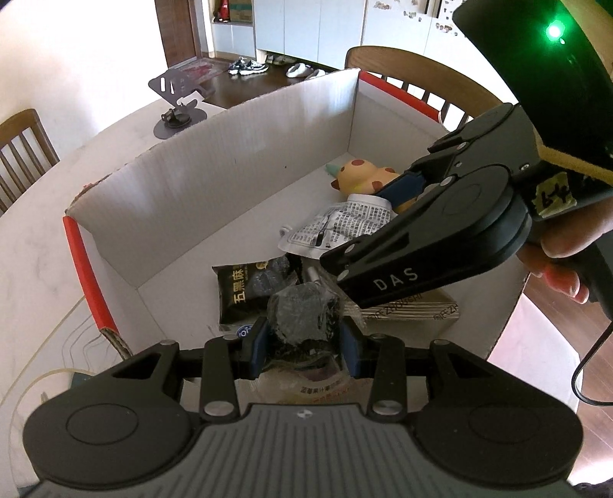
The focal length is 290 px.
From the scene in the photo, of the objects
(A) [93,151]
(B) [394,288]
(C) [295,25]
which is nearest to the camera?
(B) [394,288]

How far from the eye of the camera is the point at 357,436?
0.050 m

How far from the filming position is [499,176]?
0.255 ft

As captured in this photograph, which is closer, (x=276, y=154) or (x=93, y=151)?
(x=276, y=154)

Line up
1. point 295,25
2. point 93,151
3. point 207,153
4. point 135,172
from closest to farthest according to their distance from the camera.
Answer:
point 135,172 < point 207,153 < point 93,151 < point 295,25

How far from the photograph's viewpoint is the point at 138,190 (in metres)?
0.166

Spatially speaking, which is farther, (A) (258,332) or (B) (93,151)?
(B) (93,151)

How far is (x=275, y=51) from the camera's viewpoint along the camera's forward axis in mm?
1891

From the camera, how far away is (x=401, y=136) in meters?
0.244

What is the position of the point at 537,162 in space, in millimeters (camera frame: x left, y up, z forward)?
(-72, 29, 63)

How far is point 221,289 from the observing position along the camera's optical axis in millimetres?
198

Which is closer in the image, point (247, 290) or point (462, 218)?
point (462, 218)

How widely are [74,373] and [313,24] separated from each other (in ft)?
7.163

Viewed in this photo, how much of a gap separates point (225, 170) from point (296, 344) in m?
0.149

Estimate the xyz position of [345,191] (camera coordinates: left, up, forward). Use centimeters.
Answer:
(-3.7, 5.7, 25.0)

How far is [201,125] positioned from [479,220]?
0.175m

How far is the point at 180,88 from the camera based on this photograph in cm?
30.7

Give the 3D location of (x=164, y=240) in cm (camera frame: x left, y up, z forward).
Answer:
(11.3, 1.2, 21.3)

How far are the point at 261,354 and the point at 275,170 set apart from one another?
190 millimetres

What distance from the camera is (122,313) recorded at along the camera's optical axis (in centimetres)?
12.9

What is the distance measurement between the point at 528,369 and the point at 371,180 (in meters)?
0.232

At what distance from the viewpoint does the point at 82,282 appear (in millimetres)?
110

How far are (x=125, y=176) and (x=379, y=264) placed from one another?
0.159 meters
